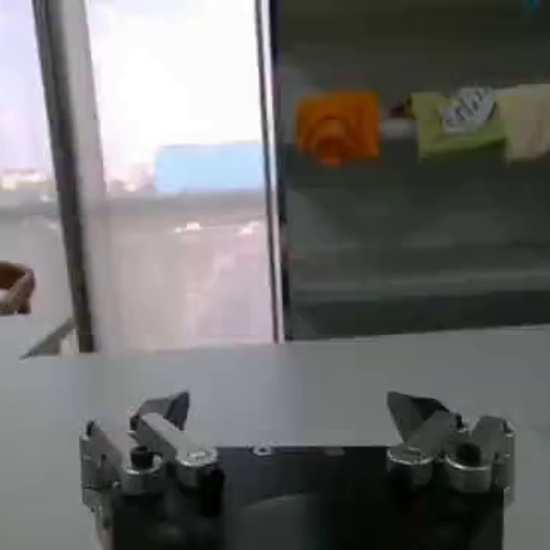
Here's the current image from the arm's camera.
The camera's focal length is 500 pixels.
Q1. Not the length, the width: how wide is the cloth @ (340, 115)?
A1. 17.9 cm

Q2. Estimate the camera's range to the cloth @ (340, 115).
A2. 106.1 cm

